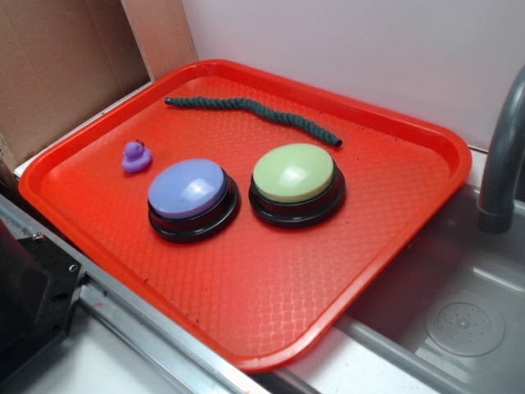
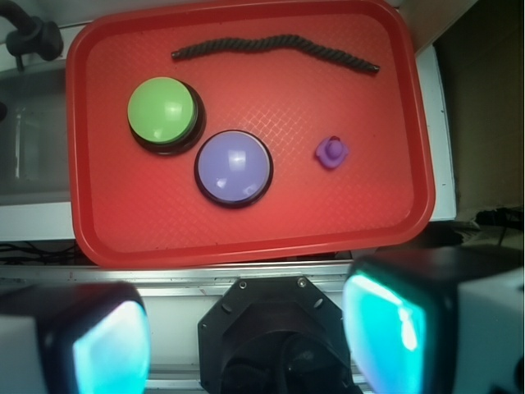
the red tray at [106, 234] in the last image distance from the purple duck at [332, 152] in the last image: 0.271 m.
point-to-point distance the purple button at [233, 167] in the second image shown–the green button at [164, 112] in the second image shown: 0.094 m.
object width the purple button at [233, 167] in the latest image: 0.083 m.
